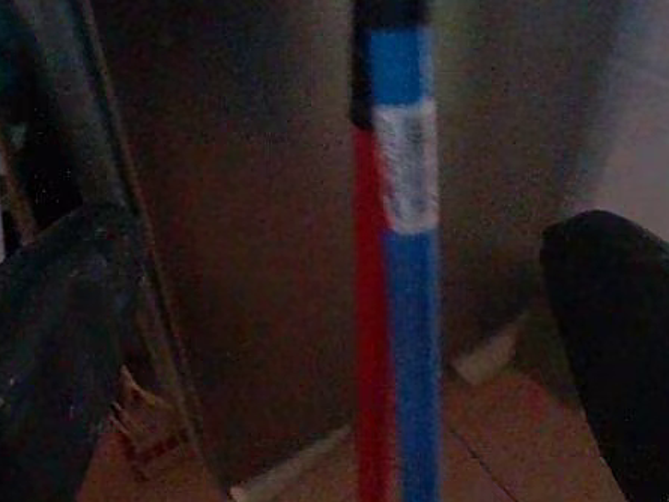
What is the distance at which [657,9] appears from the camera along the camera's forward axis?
0.72 metres

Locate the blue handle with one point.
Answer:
(405, 308)

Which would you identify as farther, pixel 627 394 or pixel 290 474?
pixel 290 474

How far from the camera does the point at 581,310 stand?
9.1 centimetres

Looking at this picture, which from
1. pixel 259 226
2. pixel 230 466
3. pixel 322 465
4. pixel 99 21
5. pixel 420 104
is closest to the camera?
pixel 420 104

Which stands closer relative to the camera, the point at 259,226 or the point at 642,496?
the point at 642,496

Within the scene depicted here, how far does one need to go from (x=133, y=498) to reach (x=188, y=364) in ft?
1.30

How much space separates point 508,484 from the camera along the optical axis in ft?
2.98

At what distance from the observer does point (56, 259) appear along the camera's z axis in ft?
0.25

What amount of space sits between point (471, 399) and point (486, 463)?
105 mm

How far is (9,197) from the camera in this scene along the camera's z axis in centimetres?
66.2

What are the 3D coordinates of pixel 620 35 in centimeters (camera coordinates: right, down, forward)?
(36.0, -27.2, 76.3)

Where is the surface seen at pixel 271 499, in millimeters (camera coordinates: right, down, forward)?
(-92, 357, 891)

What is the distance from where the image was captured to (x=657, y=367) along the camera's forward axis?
7.5 centimetres

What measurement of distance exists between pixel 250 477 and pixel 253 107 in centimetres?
55.0

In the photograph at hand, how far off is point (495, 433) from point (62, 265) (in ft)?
3.17

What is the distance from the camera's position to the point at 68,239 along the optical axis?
0.08m

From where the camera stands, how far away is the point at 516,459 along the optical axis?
932 mm
